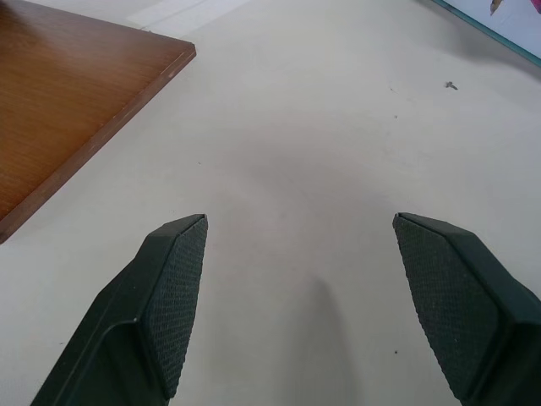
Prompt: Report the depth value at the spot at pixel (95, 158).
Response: Approximately 16.4 cm.

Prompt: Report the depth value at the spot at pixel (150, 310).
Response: Approximately 6.1 cm.

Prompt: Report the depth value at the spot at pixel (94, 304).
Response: Approximately 6.2 cm.

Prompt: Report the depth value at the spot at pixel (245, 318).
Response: Approximately 11.8 cm.

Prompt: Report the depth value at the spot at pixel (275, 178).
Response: Approximately 15.9 cm.

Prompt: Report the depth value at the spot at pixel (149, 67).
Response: Approximately 20.0 cm.

